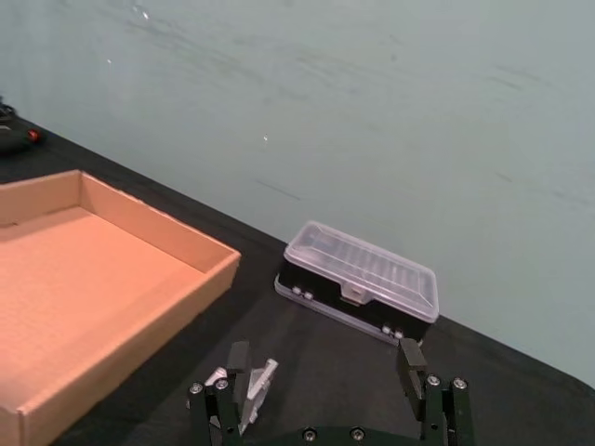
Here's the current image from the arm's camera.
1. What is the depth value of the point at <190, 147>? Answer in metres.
0.801m
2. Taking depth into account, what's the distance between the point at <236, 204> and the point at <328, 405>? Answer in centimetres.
58.5cm
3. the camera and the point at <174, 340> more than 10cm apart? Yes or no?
Yes
